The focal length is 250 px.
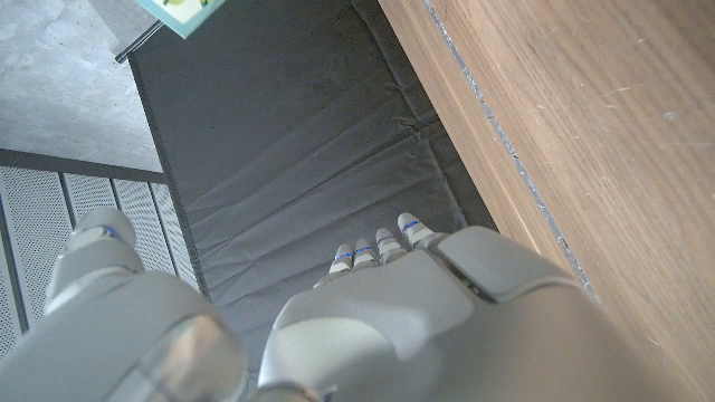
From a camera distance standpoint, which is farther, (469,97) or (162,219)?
(162,219)

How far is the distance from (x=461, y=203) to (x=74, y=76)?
1.418 m

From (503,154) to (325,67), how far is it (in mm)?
536

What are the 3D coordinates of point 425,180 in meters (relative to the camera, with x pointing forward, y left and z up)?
(0.616, -0.180, 0.060)

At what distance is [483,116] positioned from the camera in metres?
0.361

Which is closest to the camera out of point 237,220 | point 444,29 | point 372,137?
point 444,29

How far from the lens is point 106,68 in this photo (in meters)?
0.965

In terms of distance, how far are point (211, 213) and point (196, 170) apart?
14.6 centimetres

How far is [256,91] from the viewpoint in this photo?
75.9 cm

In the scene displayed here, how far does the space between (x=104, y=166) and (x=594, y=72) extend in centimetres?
195.3

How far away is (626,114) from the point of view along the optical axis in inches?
6.10

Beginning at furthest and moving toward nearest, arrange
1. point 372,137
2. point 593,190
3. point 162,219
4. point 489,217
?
point 162,219, point 372,137, point 489,217, point 593,190

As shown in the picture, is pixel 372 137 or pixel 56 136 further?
pixel 56 136

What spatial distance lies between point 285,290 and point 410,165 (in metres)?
0.465

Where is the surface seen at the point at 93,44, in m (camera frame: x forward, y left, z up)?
(0.879, 0.907, 0.525)

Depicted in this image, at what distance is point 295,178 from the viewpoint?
0.712 m

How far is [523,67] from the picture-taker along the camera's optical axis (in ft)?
0.748

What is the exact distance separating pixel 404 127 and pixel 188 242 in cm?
74.4

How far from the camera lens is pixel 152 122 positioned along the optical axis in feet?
2.866

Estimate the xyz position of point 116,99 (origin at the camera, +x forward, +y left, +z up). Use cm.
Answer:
(109.3, 102.7, 42.9)

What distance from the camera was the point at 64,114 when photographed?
105.0 cm

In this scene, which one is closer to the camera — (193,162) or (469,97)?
(469,97)

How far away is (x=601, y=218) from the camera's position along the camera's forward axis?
0.220m
